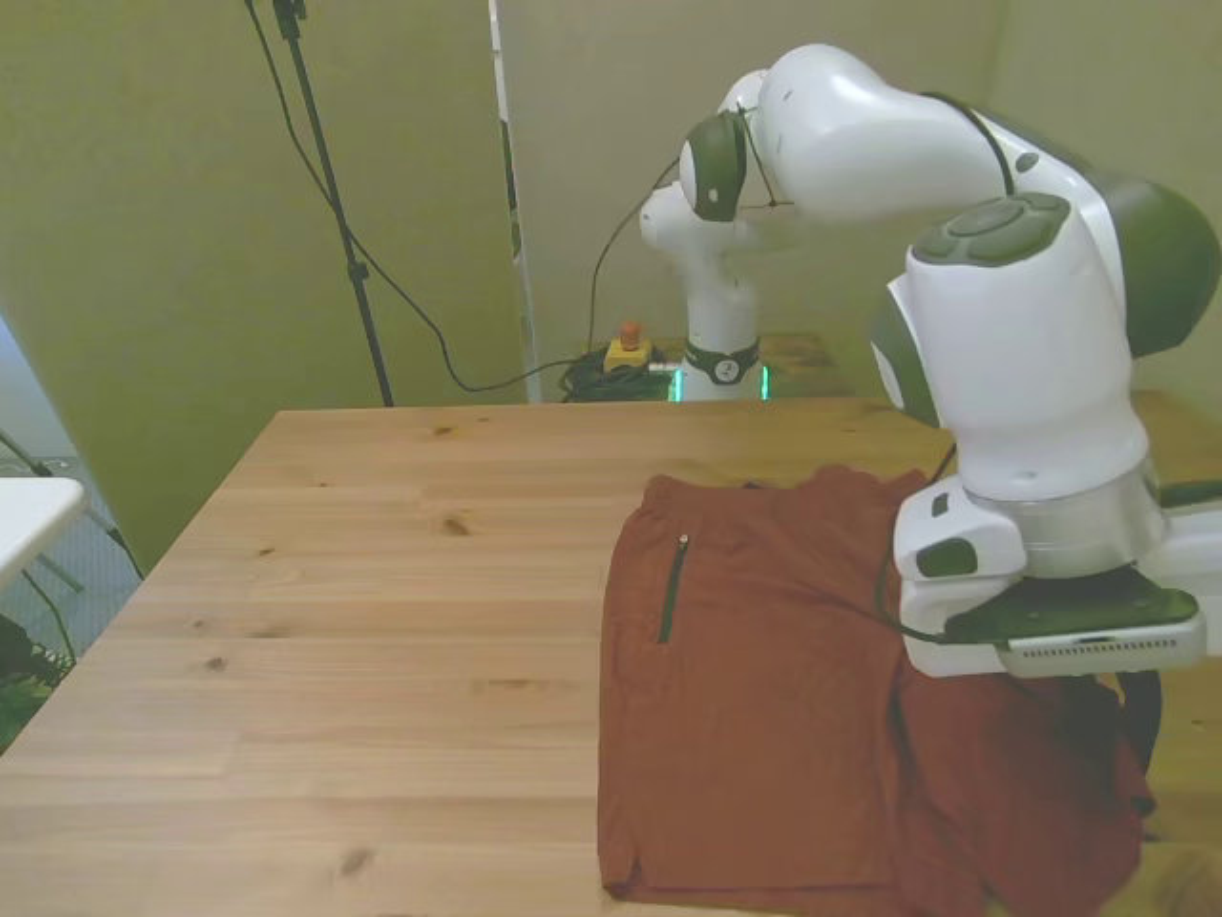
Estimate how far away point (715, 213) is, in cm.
75.3
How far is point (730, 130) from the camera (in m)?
0.714
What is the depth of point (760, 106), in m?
0.635
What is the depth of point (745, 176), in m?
0.725
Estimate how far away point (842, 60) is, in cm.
61.3
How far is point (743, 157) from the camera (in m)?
0.714
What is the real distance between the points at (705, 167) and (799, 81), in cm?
13.8
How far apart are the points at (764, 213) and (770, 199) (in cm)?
1.8
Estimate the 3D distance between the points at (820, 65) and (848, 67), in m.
0.022
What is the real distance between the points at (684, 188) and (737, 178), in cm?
5.7
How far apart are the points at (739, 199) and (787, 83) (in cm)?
14.2
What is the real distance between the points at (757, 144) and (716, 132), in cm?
8.8
